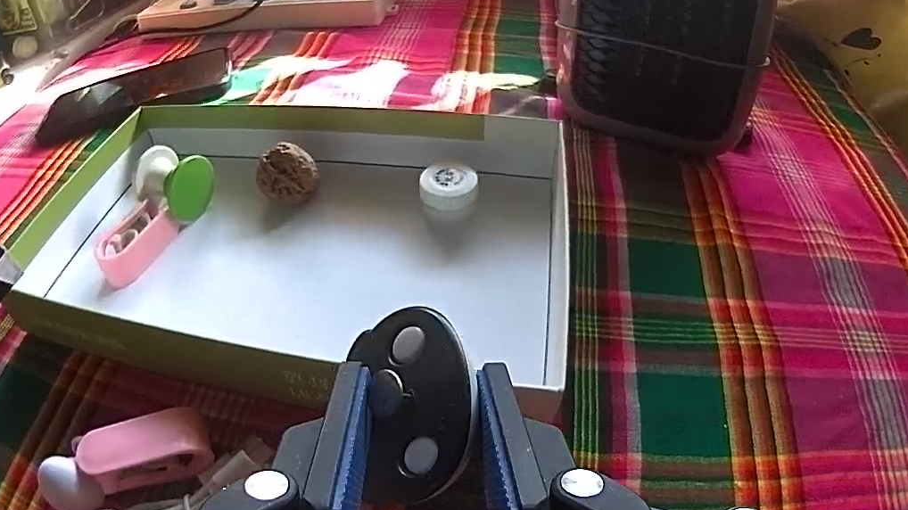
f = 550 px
Query: If I add a logo on one half, which half keeps it off the walnut, right or left?
A. right
B. left
Result: A
Query: Which side edge of the image, left or right, would the walnut reach if pushed sideways along the longest route out?
A. right
B. left
Result: A
Query: To hold on to the part of the plaid cloth at pixel column 788, row 341 with a single half-width crop, which side should I cut away, left or right?
A. left
B. right
Result: A
